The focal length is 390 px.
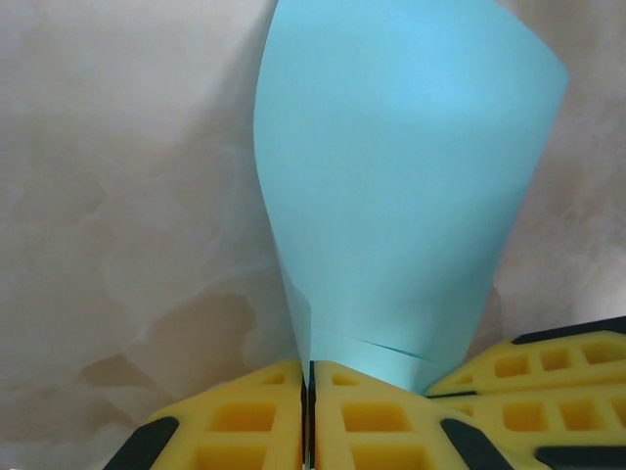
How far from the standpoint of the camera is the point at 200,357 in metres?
0.095

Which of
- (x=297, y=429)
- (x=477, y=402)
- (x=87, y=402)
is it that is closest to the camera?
(x=297, y=429)

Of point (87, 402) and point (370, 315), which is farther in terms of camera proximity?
point (370, 315)

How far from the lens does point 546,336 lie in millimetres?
121

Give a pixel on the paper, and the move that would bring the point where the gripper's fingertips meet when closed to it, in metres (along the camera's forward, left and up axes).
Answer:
(401, 186), offset (0.020, -0.027, 0.050)

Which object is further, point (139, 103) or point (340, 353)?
point (340, 353)

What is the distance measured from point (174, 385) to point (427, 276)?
0.079 metres

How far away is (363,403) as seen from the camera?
7.1 centimetres

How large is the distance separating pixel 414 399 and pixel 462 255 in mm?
70

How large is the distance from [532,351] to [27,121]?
0.142m

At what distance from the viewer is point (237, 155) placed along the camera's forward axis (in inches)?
3.65

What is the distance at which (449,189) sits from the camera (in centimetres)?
12.2

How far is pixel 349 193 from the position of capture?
0.107 m

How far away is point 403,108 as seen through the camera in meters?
0.111

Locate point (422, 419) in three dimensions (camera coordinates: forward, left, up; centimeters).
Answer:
(6.4, -1.9, -3.0)

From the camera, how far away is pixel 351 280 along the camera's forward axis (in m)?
0.110

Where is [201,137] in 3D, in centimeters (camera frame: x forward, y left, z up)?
(8.9, 2.4, 2.3)

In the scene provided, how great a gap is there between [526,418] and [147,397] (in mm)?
95
